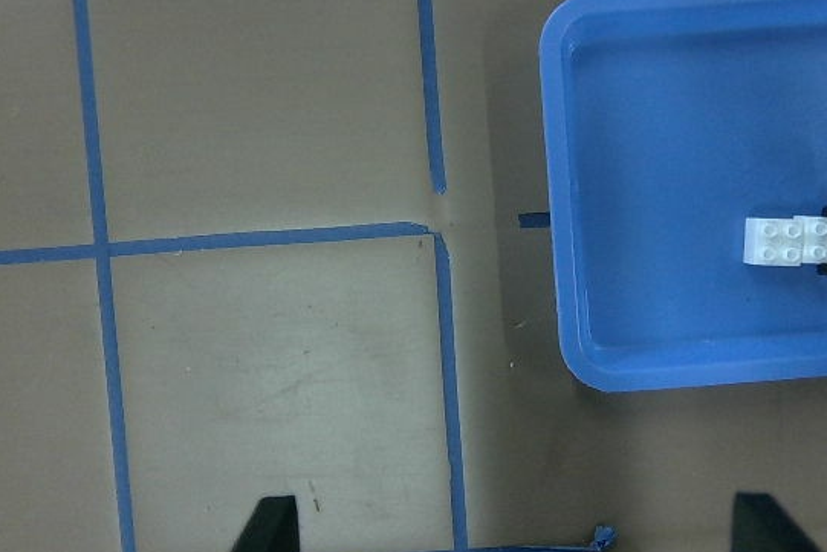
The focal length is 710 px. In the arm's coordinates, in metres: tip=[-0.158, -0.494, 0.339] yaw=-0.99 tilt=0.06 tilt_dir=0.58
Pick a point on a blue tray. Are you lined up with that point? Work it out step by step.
Blue tray: pixel (710, 106)
Spot straight below the gripper: (482, 304)
Gap right in the picture ≈ 0.162 m
Gap up in the picture ≈ 0.138 m
Picture right, in the arm's axes = (cos(yaw), sin(yaw)) = (cos(-0.99), sin(-0.99)) = (0.549, -0.836)
Picture up, in the arm's axes = (-sin(yaw), cos(yaw)) = (0.836, 0.549)
Move = gap right × picture right + gap up × picture up = 0.162 × (0.549, -0.836) + 0.138 × (0.836, 0.549) = (0.204, -0.060) m
New position = tip + move = (-0.158, -0.494) + (0.204, -0.060) = (0.046, -0.554) m
Length of the move = √(0.204² + (-0.060)²) = 0.213 m
Lined up (within 0.02 m)? 0.213 ≥ 0.02, so no
